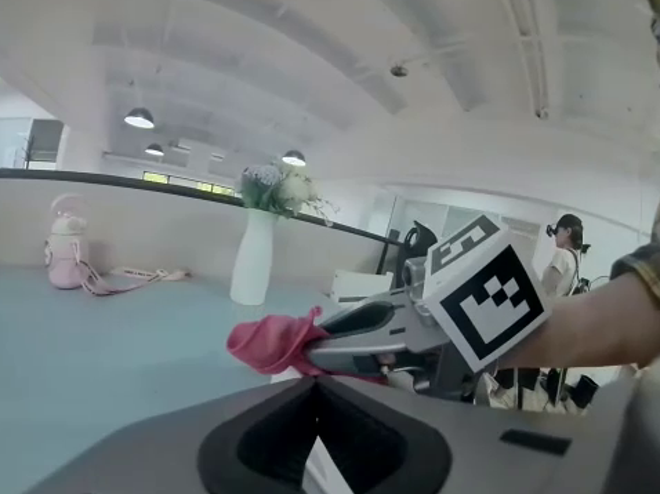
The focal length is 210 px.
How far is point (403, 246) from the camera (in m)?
1.022
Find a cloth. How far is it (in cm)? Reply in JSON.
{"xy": [272, 342], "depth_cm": 16.7}
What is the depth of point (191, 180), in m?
4.673
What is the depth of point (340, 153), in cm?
400.2
